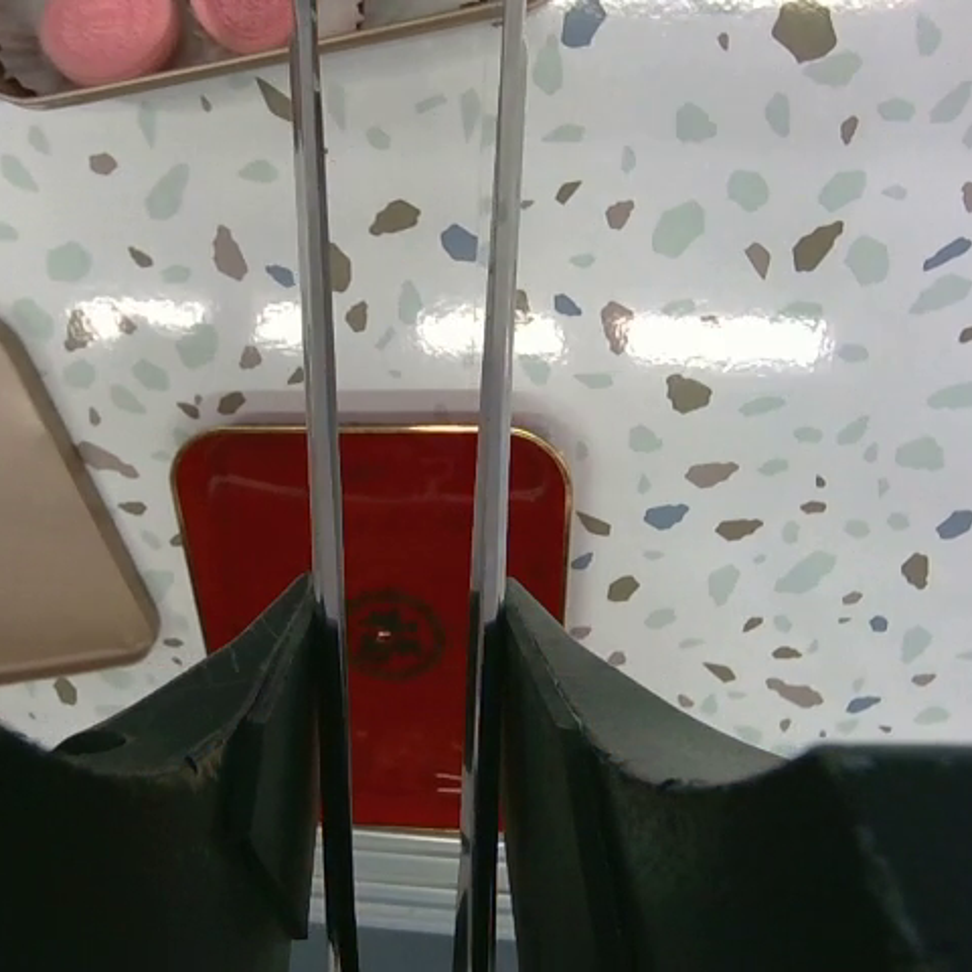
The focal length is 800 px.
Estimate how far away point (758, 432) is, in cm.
32.2
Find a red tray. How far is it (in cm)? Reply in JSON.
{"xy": [235, 476], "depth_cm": 35.1}
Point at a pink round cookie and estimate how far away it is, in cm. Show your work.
Pixel: (102, 41)
Opposite edges: (41, 43), (177, 43)
Apparent size = 177 − 41 = 136 px
Physical size ≈ 4.2 cm
Distance from the camera = focal length × physical size / apparent size = 800 × 4.2 / 136 = 24.7 cm
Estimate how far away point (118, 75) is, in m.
0.245
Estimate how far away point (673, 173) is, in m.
0.277
